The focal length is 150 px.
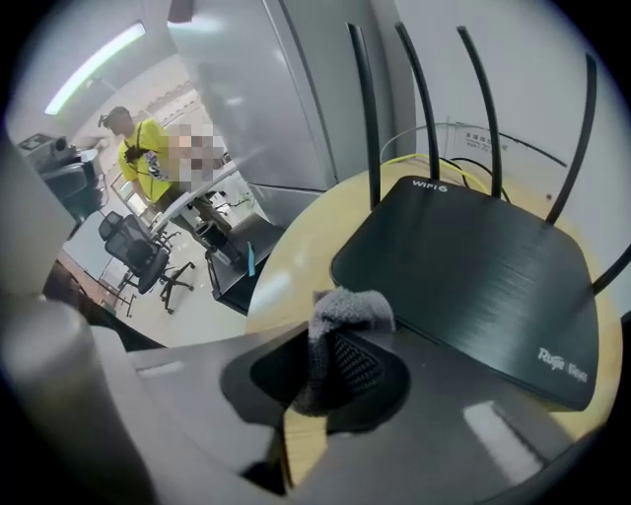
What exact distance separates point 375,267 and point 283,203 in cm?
48.6

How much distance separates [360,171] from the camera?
1.301 feet

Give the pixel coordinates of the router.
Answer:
(473, 266)

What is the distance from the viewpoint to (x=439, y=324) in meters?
0.062

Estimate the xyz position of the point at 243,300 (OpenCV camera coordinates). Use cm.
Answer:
(-30.2, 20.4, 55.2)

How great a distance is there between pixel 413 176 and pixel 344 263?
14.8 cm

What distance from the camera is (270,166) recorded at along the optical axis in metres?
0.403

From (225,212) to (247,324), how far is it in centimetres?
272.6

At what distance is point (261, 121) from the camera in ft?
0.928

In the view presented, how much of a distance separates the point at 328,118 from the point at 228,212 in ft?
8.375

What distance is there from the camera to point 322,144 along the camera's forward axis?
26.1cm

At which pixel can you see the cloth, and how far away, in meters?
(354, 308), 0.094 meters

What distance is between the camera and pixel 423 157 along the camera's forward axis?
231 millimetres

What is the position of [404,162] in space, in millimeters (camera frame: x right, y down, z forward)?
(189, -191, 269)

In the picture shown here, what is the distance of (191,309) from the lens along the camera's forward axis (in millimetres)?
1132

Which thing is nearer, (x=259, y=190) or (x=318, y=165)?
(x=318, y=165)

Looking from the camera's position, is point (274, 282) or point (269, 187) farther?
point (269, 187)

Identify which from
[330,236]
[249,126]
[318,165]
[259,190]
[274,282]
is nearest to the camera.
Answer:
[274,282]

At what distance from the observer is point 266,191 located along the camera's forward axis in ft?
1.801
